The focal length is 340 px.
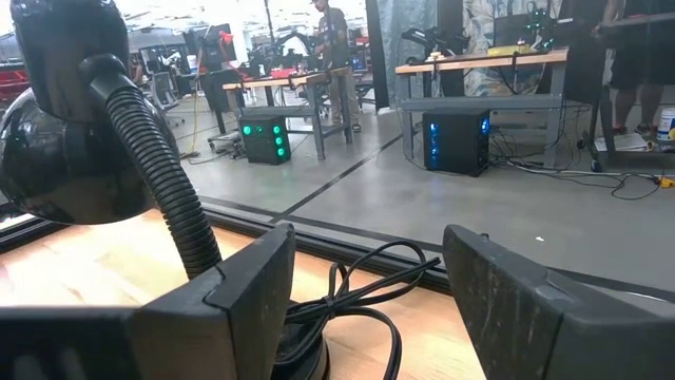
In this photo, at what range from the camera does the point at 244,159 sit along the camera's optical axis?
136.41 inches

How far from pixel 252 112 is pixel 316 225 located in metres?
1.619

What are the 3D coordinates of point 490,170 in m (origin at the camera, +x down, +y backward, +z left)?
(-0.151, -2.457, -1.104)

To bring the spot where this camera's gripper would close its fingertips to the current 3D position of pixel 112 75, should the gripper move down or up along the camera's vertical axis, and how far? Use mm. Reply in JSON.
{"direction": "up", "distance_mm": 90}

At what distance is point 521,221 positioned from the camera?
70.38 inches

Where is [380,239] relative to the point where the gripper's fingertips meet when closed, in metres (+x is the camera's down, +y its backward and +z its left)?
(0.233, -1.699, -0.213)

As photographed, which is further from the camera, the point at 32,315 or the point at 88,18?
the point at 88,18

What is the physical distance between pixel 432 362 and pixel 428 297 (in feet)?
0.252

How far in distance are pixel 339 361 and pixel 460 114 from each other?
89.32 inches

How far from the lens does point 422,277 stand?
0.351 metres

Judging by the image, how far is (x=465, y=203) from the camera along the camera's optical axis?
80.72 inches

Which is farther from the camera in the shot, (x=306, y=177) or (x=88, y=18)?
(x=306, y=177)

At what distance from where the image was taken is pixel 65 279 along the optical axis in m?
0.457

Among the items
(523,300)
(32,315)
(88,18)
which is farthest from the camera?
(88,18)

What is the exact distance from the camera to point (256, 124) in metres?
3.034

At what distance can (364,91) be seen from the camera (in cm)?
397.0

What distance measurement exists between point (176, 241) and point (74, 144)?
0.118 meters

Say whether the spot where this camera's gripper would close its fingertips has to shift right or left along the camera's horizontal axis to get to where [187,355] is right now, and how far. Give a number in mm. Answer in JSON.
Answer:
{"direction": "left", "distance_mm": 31}

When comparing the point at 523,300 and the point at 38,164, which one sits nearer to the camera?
the point at 523,300

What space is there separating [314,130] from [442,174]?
1.240m

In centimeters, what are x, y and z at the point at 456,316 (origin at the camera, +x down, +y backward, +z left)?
(11.5, -31.3, -10.9)

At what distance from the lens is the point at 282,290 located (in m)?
0.092

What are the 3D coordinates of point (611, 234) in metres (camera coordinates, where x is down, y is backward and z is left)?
(0.202, -1.574, -1.273)

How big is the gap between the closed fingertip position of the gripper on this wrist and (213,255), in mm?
112

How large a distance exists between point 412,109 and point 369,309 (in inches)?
99.37

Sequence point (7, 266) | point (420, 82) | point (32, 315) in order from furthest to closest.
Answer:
point (420, 82), point (7, 266), point (32, 315)

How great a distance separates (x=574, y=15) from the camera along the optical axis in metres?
2.163
